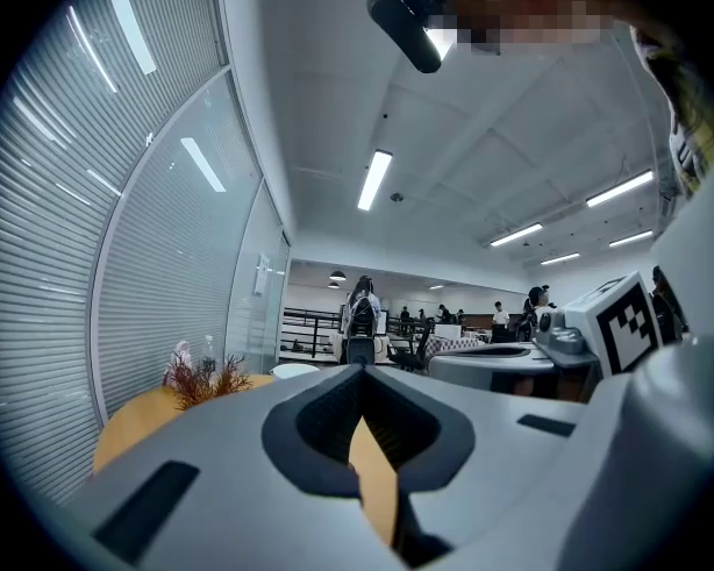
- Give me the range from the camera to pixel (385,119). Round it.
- 178 cm.
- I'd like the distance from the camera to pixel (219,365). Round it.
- Somewhere near 114 cm.
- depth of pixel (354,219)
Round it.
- It's roughly 390 cm from the lens.
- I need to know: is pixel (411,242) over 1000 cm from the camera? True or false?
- false
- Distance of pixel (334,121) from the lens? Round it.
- I'd estimate 185 cm.
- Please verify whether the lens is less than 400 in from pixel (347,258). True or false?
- true
